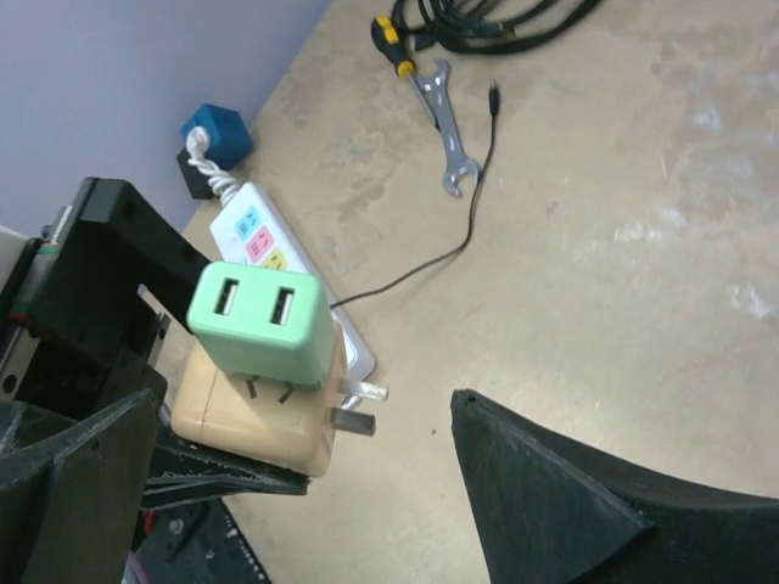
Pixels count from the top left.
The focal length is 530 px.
Q: Cutting away the image from the bottom up, is the green plug gone before the beige socket?
(A) no
(B) yes
A: A
Q: If each half of the frame held a separate inventory, which half's inventory, right or left, would be missing the green plug?
(A) left
(B) right
A: B
Q: In top-left-origin pixel coordinates, would checking whether the y of the beige socket is below the y of the green plug numerically return true?
(A) no
(B) yes
A: A
Q: Would the green plug be in the half of this photo touching the neighbouring image if the neighbour went on the left?
(A) no
(B) yes
A: B
